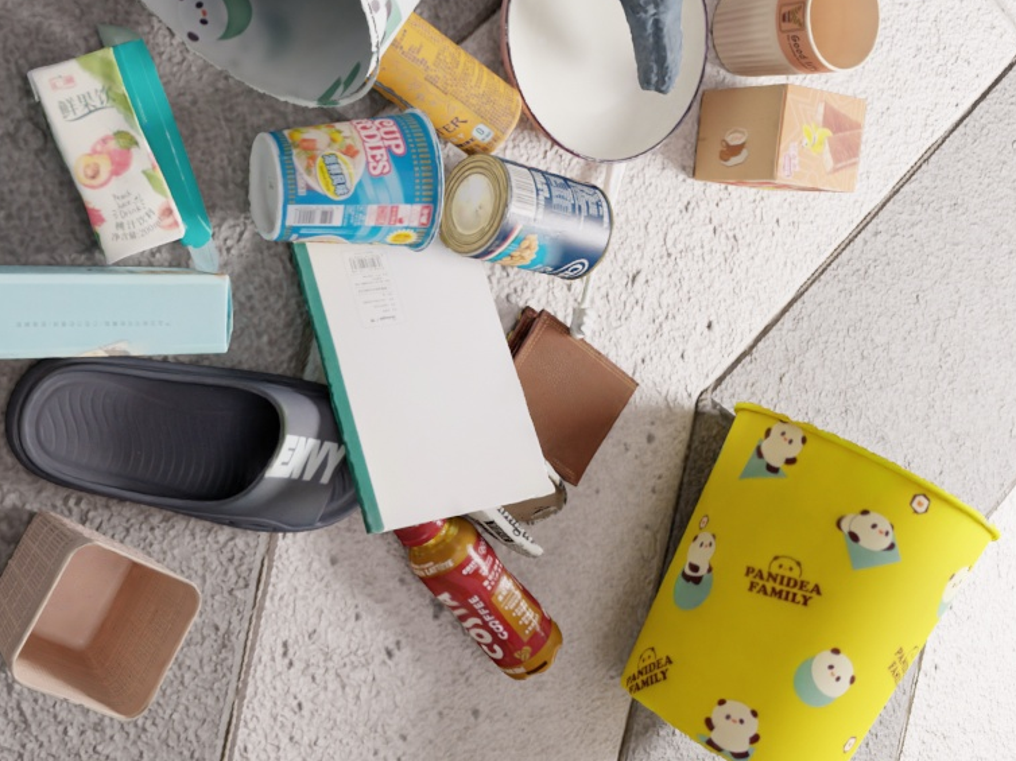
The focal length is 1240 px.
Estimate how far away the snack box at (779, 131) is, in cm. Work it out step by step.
Endpoints: (697, 128), (861, 143)
Real span: about 13.5 cm
Span in pixels = sqrt((861 - 697)^2 + (143 - 128)^2) = 165 px
Distance from the camera = focal length * real span / span in pixels = 1240 * 13.5 / 165 = 101.5 cm
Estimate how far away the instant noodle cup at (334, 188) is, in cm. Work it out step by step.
Endpoints: (248, 179), (444, 179)
Real span: about 13.0 cm
Span in pixels = 444 - 248 = 196 px
Distance from the camera = focal length * real span / span in pixels = 1240 * 13.0 / 196 = 82.2 cm
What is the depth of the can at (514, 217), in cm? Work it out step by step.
Endpoints: (443, 197), (610, 239)
Real span: about 12.5 cm
Span in pixels = sqrt((610 - 443)^2 + (239 - 197)^2) = 172 px
Distance from the camera = focal length * real span / span in pixels = 1240 * 12.5 / 172 = 90.1 cm
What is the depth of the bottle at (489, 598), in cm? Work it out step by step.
Endpoints: (421, 523), (543, 671)
Real span: about 14.5 cm
Span in pixels = sqrt((543 - 421)^2 + (671 - 523)^2) = 192 px
Distance from the camera = focal length * real span / span in pixels = 1240 * 14.5 / 192 = 93.6 cm
